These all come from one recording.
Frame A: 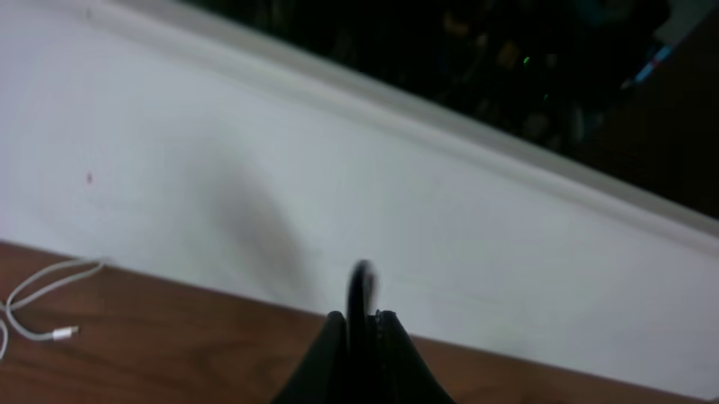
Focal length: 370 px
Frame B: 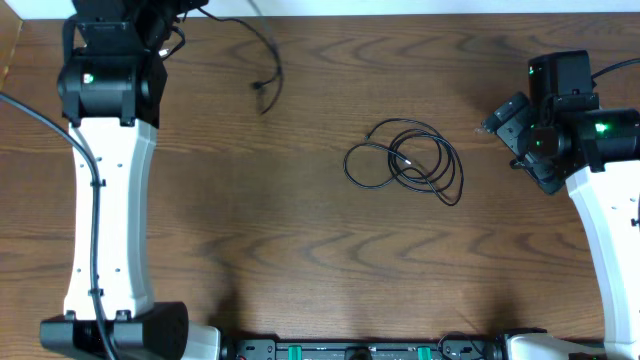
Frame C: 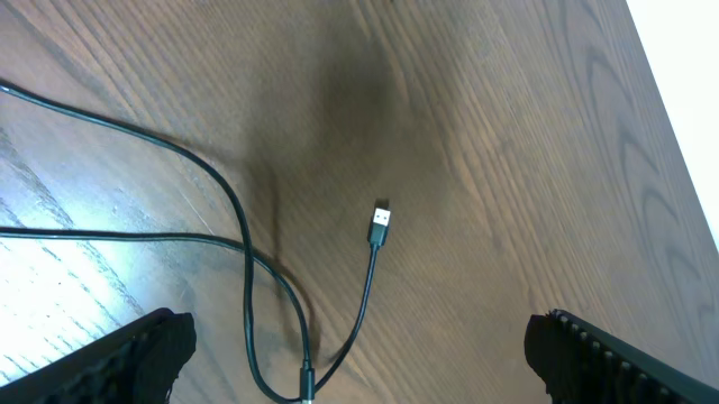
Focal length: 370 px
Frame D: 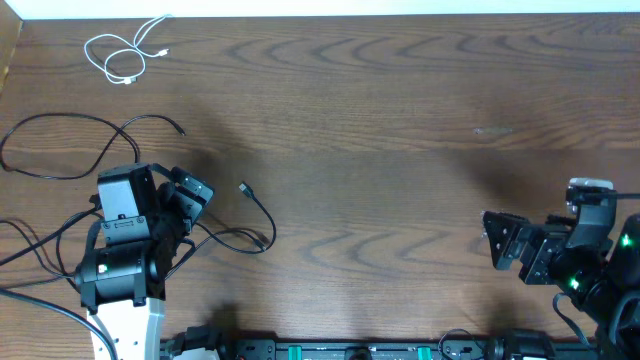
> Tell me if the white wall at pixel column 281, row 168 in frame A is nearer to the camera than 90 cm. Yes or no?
Yes
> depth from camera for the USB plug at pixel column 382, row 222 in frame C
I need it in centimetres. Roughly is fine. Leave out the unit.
30
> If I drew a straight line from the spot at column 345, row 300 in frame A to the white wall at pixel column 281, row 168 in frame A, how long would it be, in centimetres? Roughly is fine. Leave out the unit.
26
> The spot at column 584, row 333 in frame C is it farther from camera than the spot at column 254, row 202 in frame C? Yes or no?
No
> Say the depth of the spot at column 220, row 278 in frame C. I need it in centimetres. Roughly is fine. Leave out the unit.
26
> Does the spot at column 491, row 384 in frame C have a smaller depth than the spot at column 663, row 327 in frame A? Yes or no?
Yes
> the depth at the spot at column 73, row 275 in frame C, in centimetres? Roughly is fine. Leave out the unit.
22
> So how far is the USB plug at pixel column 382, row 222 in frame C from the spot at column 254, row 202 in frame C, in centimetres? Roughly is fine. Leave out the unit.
10
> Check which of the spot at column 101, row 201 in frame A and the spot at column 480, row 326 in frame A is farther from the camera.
spot at column 480, row 326 in frame A
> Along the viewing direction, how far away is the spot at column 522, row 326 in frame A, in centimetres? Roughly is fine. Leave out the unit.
61
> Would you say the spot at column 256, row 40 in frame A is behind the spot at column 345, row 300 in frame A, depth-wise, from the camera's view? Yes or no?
No
